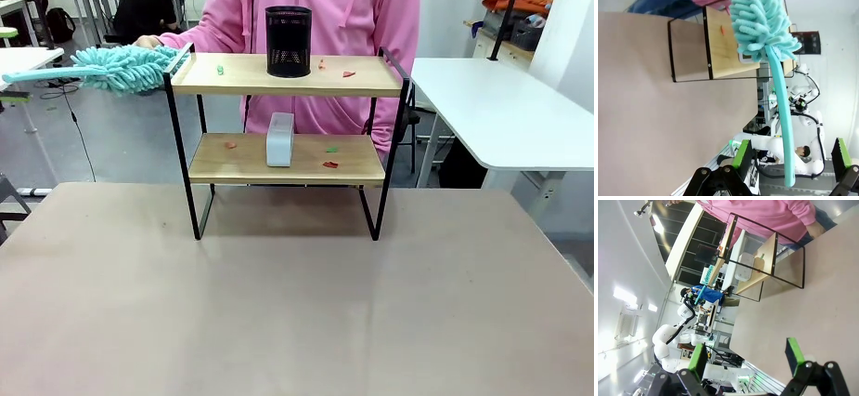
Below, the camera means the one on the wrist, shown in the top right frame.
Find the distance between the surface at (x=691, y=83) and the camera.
The surface at (x=691, y=83) sits about 54 centimeters away.

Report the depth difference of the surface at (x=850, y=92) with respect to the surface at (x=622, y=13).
239 centimeters behind.

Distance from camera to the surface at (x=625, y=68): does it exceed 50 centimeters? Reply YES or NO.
NO

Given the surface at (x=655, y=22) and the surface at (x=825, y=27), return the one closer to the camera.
Closer: the surface at (x=655, y=22)

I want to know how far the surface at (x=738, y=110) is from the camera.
The depth is 92 centimeters.

